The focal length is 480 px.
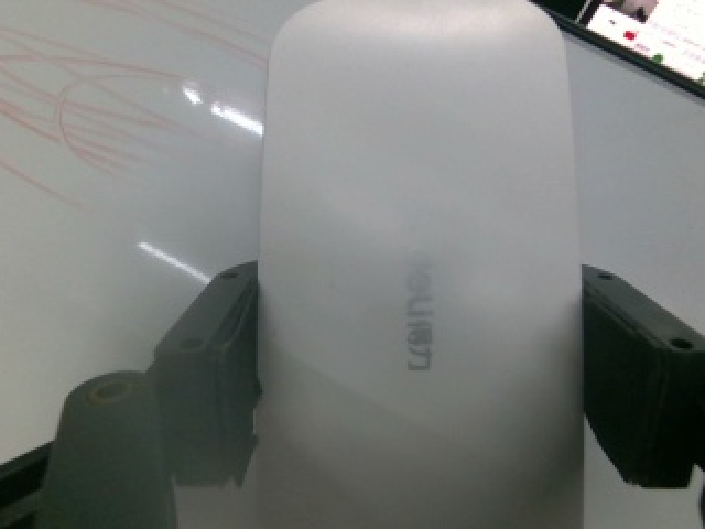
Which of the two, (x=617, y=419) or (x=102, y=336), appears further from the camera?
(x=102, y=336)

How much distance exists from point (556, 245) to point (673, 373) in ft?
0.095

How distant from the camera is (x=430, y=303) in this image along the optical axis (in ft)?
0.280

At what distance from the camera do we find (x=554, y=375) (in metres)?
0.085

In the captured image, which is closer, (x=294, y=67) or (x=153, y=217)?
(x=294, y=67)

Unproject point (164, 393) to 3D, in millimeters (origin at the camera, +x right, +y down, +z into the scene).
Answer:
(-27, 19, 70)

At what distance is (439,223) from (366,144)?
20mm

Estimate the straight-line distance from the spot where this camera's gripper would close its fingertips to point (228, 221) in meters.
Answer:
0.050

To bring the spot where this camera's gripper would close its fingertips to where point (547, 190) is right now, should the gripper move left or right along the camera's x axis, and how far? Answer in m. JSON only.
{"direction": "right", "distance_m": 0.024}

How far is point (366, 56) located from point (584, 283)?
0.060m

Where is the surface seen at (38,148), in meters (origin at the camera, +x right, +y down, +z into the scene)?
(-0.083, -0.031, 0.129)

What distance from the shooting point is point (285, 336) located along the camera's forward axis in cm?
8.8

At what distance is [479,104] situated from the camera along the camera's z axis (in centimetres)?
9.0

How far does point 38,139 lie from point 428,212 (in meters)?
0.109

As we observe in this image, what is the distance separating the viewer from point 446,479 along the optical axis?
84 millimetres

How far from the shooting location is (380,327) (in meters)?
0.086

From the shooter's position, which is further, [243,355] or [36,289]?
[36,289]

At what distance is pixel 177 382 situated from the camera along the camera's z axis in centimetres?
6.9

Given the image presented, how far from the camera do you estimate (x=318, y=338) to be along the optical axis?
3.43 inches

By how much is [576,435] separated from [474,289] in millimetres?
32

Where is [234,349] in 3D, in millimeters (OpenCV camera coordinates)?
(-18, 13, 75)

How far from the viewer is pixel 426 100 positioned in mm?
90

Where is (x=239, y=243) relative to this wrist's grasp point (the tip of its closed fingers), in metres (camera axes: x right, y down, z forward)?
(-0.041, -0.012, 0.012)

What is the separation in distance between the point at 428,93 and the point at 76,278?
0.101 m

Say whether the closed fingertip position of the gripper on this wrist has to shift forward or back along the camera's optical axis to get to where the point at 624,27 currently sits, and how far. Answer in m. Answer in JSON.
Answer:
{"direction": "forward", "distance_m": 1.175}
